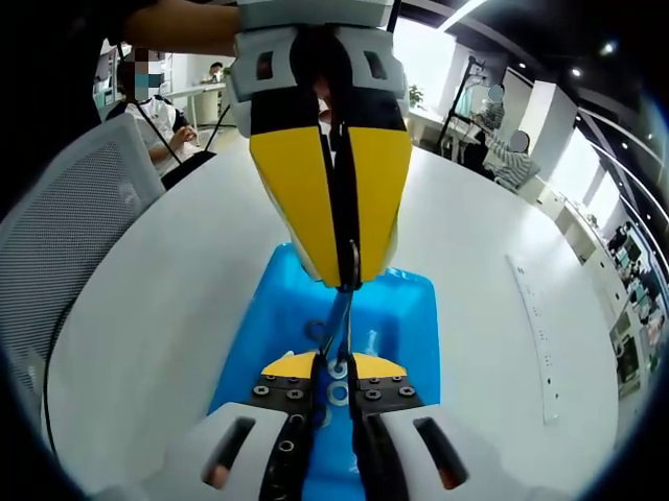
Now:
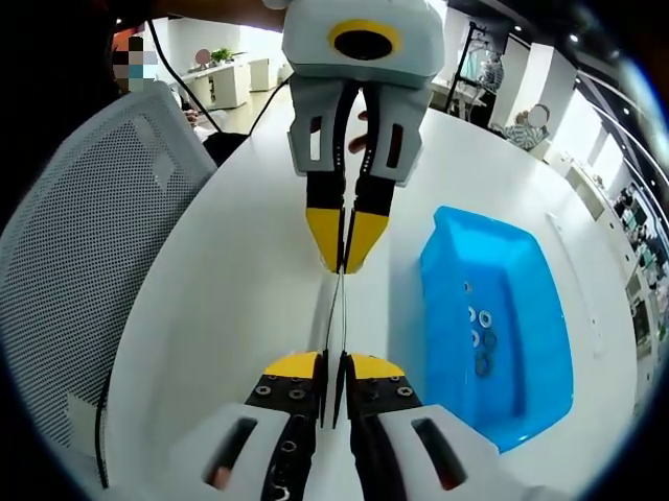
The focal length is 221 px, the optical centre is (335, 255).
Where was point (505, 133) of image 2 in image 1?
[495, 171]
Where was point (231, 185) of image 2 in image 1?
[166, 210]
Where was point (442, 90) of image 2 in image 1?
[436, 126]
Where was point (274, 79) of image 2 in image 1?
hidden
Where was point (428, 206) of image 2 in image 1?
hidden
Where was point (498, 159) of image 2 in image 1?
[459, 195]
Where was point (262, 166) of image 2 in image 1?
[195, 195]
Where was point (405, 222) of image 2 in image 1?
hidden
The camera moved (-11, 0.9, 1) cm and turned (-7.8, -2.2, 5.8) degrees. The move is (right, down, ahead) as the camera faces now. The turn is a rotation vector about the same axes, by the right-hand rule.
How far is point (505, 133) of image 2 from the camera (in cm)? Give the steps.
Match in image 1: (495, 171)
Lens distortion: too large to triangulate
Estimated depth ≈ 139.2 cm
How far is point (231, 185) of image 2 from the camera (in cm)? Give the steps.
Match in image 1: (166, 210)
Lens distortion: too large to triangulate
Estimated depth ≈ 22.4 cm
